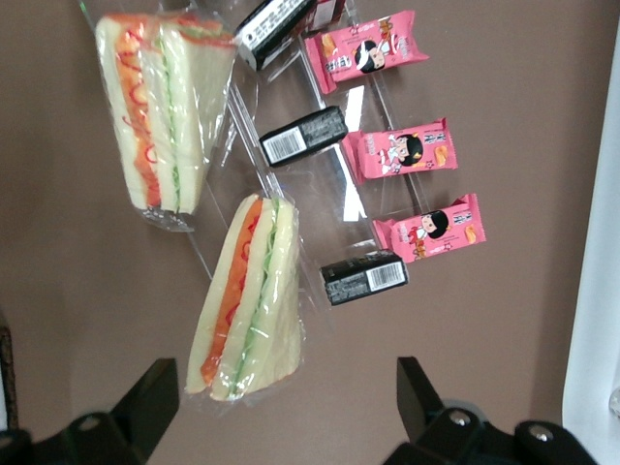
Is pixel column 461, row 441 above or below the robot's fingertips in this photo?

below

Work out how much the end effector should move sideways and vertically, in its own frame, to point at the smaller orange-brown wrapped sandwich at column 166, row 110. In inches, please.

3.0 inches left, 4.5 inches up

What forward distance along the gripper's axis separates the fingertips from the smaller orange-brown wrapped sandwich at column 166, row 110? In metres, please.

~0.076 metres

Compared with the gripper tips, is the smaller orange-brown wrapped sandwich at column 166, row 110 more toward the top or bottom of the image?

top

